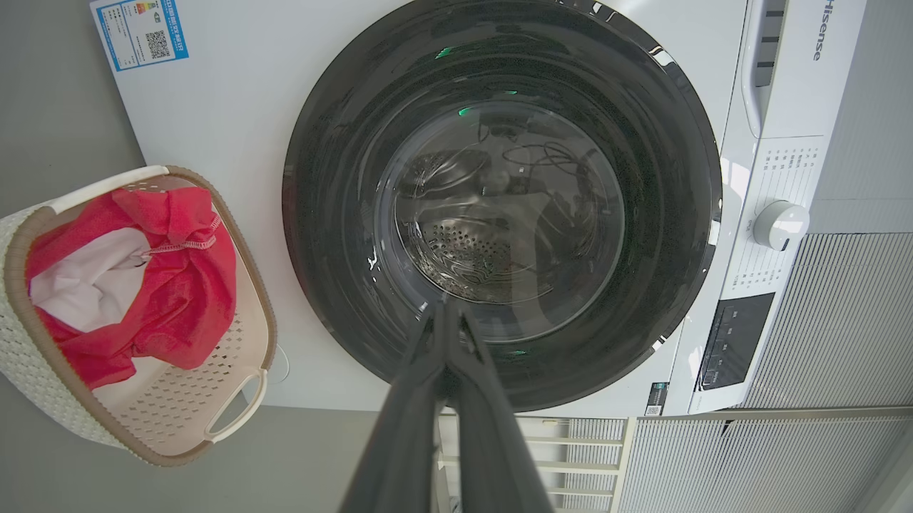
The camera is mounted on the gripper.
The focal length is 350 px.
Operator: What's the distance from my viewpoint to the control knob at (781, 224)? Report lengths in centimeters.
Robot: approximately 34.8 centimeters
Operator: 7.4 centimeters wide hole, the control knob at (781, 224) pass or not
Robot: yes
